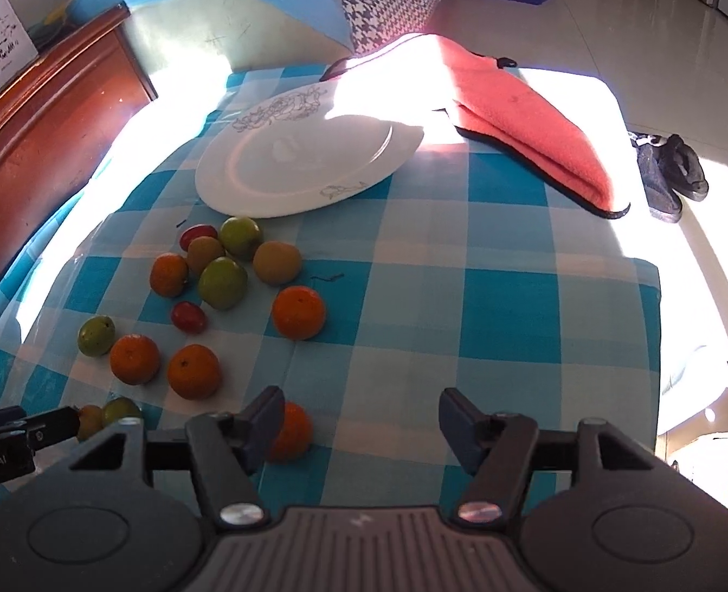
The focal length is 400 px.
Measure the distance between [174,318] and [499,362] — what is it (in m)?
0.202

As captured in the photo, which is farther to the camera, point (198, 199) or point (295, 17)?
point (295, 17)

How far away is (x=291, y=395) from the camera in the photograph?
0.216 meters

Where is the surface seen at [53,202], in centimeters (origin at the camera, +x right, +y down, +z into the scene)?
(-39.0, -12.0, 38.8)

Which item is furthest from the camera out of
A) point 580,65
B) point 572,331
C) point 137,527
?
point 580,65

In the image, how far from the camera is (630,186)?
25.2 centimetres

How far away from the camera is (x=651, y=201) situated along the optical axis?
60.3 centimetres

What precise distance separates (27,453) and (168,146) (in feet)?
1.231

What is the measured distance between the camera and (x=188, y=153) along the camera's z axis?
38.8 centimetres

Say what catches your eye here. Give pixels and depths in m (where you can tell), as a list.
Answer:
- folded red cloth (534, 125): 0.256 m
- orange (291, 432)

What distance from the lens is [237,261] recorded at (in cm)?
27.3

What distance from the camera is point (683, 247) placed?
22.15 inches

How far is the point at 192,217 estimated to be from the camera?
0.320 m

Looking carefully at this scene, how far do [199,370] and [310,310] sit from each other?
0.235ft

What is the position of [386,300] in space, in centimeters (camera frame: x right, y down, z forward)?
(1.3, 0.3, 23.8)

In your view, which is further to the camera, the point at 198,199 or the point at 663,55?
the point at 663,55

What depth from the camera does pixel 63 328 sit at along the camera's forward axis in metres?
0.286

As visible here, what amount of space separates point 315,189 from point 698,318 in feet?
2.075
